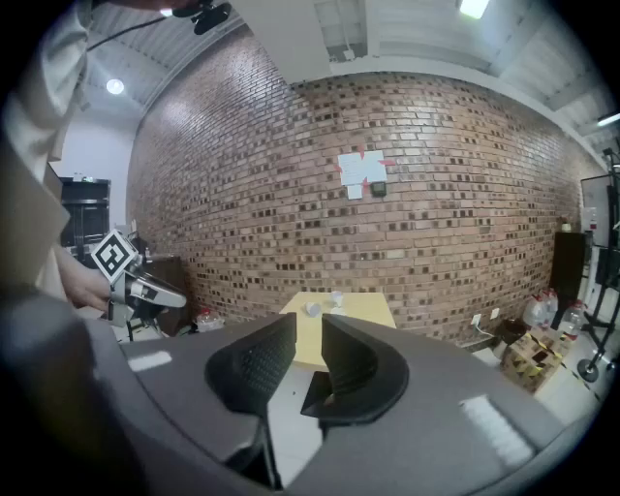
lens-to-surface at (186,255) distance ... 147 centimetres.
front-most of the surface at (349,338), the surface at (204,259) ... The surface at (349,338).
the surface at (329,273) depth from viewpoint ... 101 centimetres.
